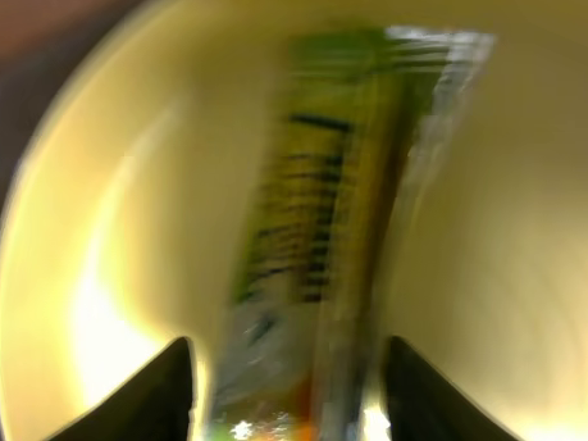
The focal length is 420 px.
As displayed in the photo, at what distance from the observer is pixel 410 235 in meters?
0.10

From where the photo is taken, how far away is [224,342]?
0.326ft

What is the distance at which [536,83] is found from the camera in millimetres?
87

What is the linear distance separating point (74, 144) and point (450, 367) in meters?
0.10

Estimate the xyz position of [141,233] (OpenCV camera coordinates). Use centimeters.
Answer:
(-3.8, 0.3, 10.4)

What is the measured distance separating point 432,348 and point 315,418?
0.104 feet

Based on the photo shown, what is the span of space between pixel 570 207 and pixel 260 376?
76 millimetres

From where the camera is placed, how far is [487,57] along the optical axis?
0.09 meters

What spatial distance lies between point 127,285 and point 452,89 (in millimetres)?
92

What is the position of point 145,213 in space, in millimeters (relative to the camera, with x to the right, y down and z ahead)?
(-37, -2, 103)

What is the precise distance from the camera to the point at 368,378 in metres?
0.10

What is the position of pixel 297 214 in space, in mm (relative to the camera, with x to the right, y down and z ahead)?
(1, -1, 95)

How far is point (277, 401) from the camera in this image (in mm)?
97

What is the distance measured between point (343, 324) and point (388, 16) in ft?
0.23

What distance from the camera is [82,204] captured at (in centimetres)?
10.2

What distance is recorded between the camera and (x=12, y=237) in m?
0.10

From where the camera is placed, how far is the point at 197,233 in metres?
0.10

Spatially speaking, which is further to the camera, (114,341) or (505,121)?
(114,341)

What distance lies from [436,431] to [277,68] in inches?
3.12
